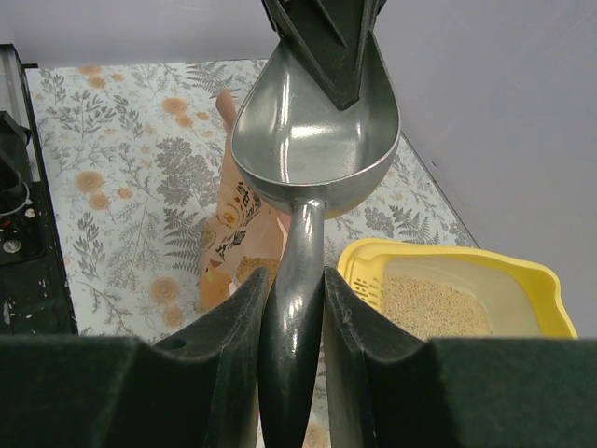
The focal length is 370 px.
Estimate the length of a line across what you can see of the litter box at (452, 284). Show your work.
Actual size ≈ 34.2 cm
Endpoints: (340, 260), (565, 309)
Apparent size = √((565 - 340)² + (309 - 260)²) = 230 px
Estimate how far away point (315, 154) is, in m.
0.206
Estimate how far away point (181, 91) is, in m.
0.715
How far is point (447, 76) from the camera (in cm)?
74.7
